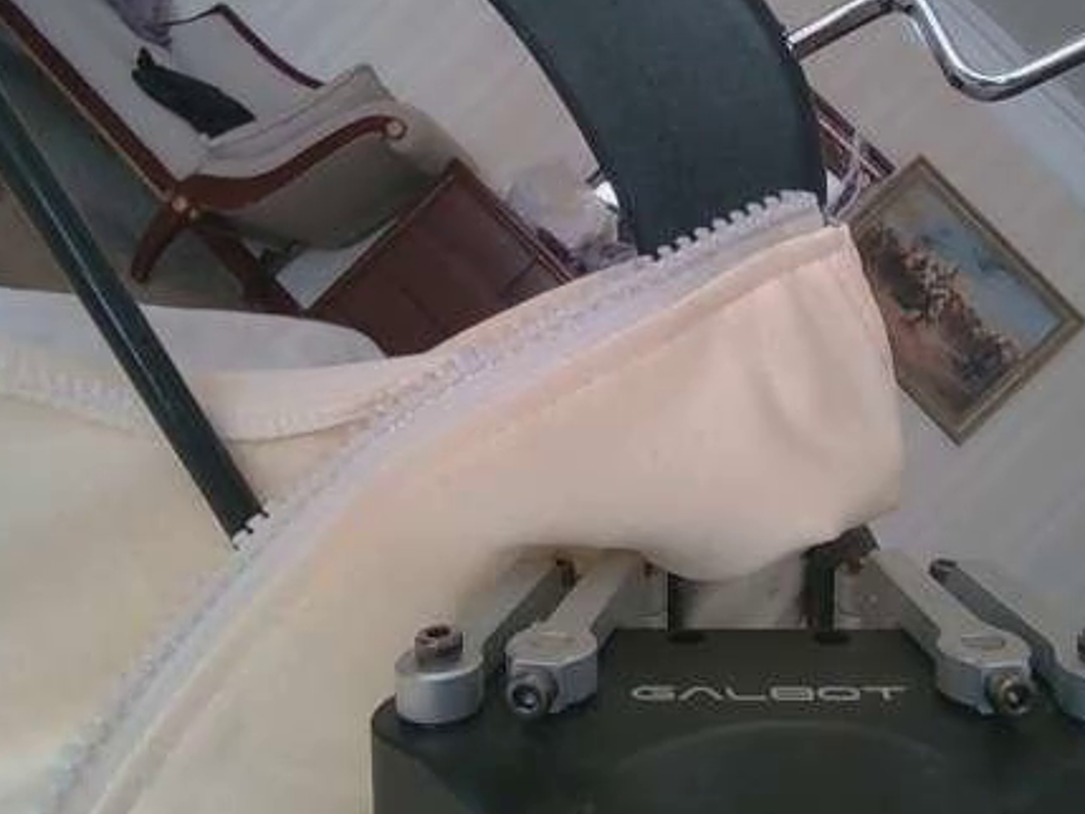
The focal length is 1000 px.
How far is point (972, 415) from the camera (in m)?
3.41
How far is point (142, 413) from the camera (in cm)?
18.6
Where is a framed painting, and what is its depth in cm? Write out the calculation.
Location: (977, 319)
Edge pixels: (856, 216), (1022, 382)
Span in pixels = √((1022 − 856)² + (382 − 216)²) = 235 px
Physical span ≈ 81.2 cm
Depth = focal length × physical span ÷ span in pixels = 1000 × 81.2 ÷ 235 = 345.5 cm
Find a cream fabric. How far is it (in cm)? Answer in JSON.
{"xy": [711, 433], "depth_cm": 14.6}
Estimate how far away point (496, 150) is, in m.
3.57
